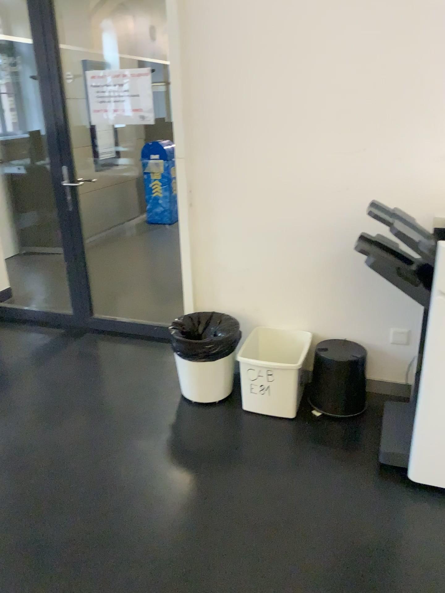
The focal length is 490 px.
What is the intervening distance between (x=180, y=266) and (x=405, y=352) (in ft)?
4.21

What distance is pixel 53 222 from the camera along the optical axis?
3.50 metres

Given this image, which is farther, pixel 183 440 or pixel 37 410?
pixel 37 410

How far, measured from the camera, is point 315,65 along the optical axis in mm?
2221

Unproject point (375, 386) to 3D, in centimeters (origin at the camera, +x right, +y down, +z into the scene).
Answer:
(82, 52, 263)

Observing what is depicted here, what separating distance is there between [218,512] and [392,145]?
5.68 feet

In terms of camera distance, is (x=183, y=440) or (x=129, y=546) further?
(x=183, y=440)

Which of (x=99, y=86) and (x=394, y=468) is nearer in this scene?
(x=394, y=468)

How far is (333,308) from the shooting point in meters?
2.59

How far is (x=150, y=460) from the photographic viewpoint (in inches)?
86.2

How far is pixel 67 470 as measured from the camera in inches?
84.3

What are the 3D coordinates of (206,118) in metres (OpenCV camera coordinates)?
(-0.08, -0.86, 2.46)

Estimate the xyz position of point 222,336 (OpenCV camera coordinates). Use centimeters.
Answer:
(1, 24, 257)

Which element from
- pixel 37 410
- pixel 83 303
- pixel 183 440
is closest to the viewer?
pixel 183 440

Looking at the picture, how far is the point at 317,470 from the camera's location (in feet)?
6.91

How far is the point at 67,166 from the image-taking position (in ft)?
10.5

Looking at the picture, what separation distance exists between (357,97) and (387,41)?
9.6 inches

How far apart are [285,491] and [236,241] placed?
1261 mm

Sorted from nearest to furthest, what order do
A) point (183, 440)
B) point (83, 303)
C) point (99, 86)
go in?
point (183, 440), point (99, 86), point (83, 303)

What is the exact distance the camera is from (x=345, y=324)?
260 centimetres

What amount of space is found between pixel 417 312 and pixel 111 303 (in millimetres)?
2447

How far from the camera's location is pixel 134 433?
238 cm

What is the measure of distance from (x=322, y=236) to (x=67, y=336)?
6.43 feet
